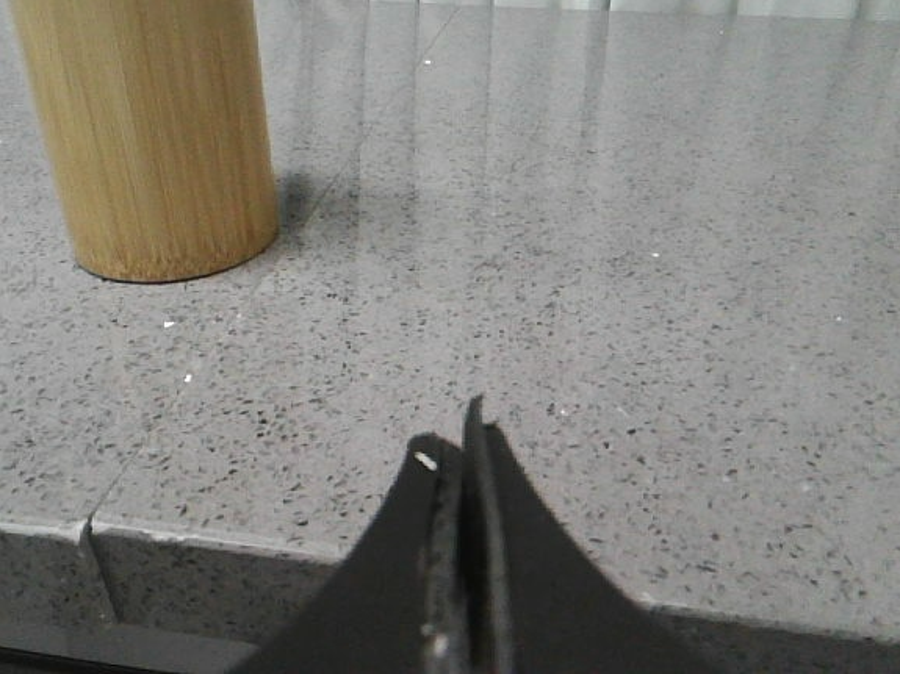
vertical aim offset for the bamboo holder @ <133, 13>, gripper frame:
Up 64 mm
gripper lateral delta to the bamboo holder @ <133, 13>:
Left 101 mm
the bamboo holder @ <133, 13> distance along gripper axis:
157 mm
